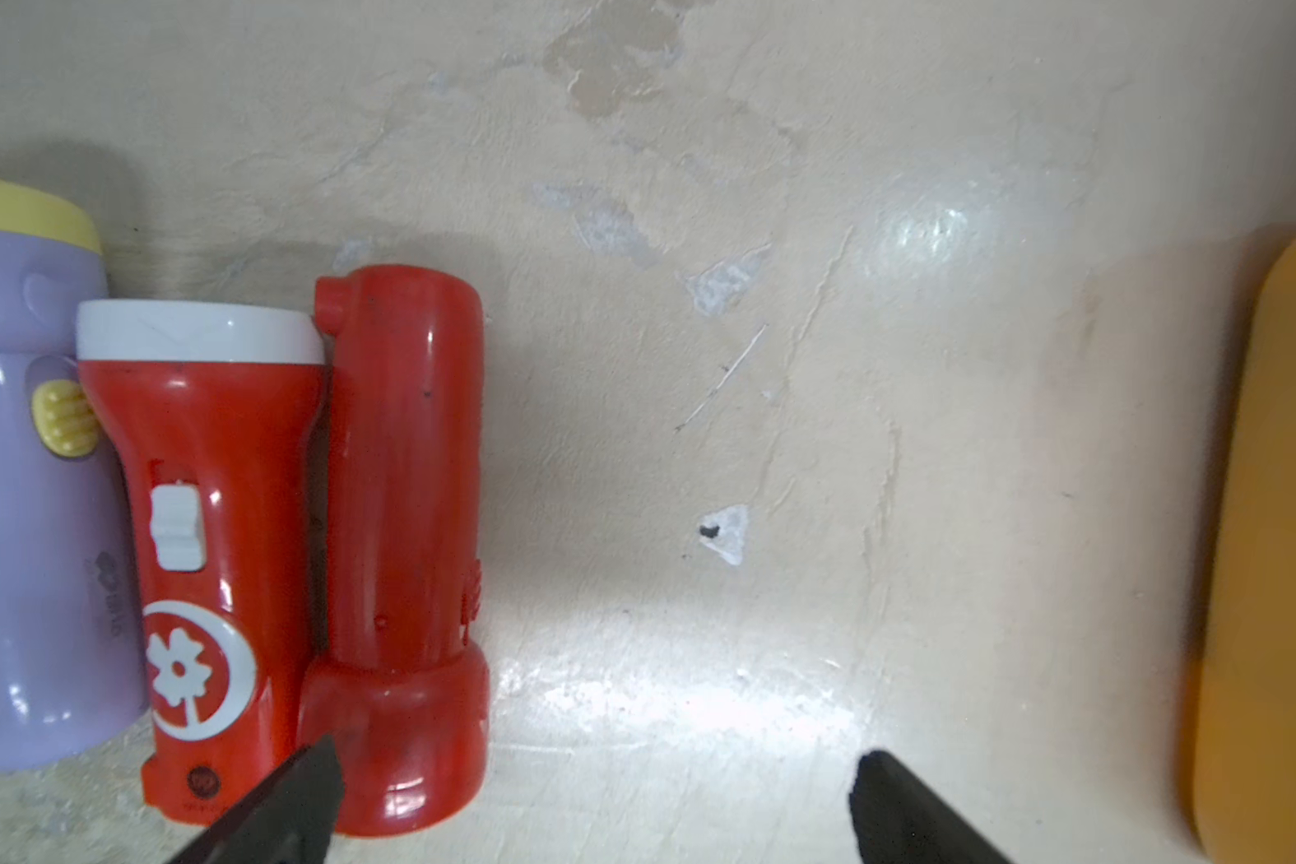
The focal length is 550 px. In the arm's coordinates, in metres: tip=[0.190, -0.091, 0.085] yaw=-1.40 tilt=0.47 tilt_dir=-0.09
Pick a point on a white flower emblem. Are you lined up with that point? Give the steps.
White flower emblem: at (180, 670)
Spot straight below the gripper: (572, 645)
Gap right in the picture ≈ -0.090 m
Gap up in the picture ≈ 0.009 m (measured parallel to the ground, though from here the point appears below the landing spot)
Picture right, in the arm's axes = (cos(yaw), sin(yaw)) = (cos(-1.40), sin(-1.40)) = (0.170, -0.985)
Picture up, in the arm's axes = (-sin(yaw), cos(yaw)) = (0.985, 0.170)
Move = gap right × picture right + gap up × picture up = -0.090 × (0.170, -0.985) + 0.009 × (0.985, 0.170) = (-0.006, 0.090) m
Goal = tip + move = (0.190, -0.091) + (-0.006, 0.090) = (0.184, -0.001) m
Length of the move = √((-0.006)² + 0.090²) = 0.090 m
Lined up (within 0.02 m)? 0.090 ≥ 0.02, so no
